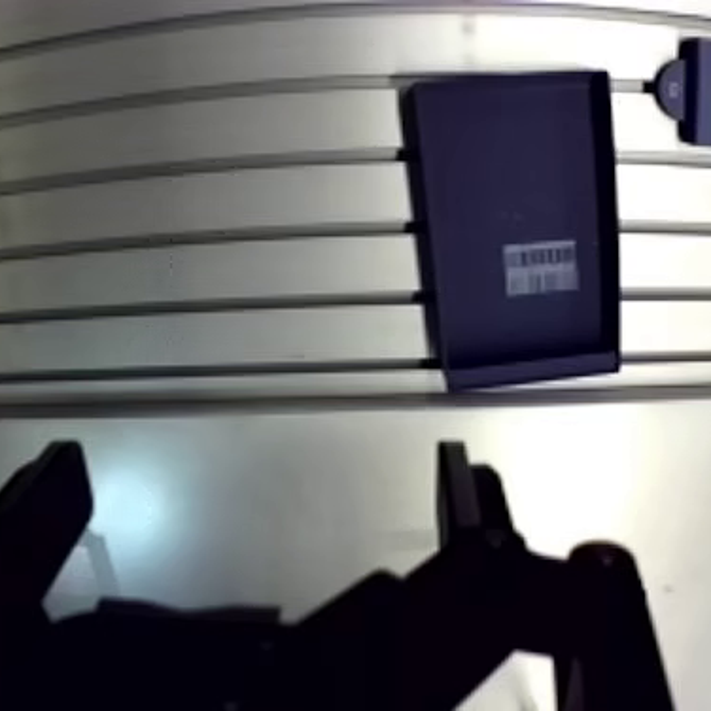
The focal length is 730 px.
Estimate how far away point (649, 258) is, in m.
0.494
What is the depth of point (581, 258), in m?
0.487
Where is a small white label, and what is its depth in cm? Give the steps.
Pixel: (543, 273)
Endpoints: (538, 243), (543, 292)
Size in pixels = √((543 − 538)² + (292 − 243)²) = 49 px
Actual size ≈ 3.4 cm
Distance = focal length × actual size ÷ size in pixels = 730 × 3.4 ÷ 49 = 50.7 cm
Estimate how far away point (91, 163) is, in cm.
46.1
